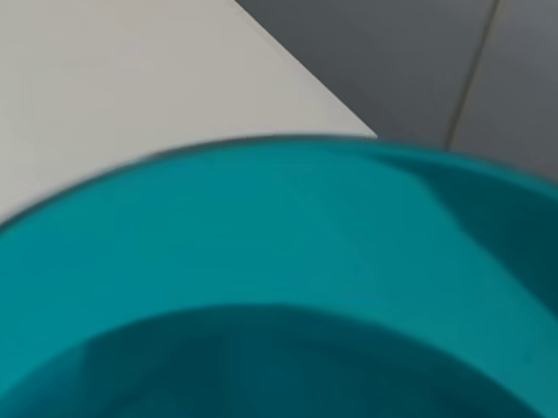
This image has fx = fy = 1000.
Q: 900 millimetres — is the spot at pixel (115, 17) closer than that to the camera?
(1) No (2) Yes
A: 2
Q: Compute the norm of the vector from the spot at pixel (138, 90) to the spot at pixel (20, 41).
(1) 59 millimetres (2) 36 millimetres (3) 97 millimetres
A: 1
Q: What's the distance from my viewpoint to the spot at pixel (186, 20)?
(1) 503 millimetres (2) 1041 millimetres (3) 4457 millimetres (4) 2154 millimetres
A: 1
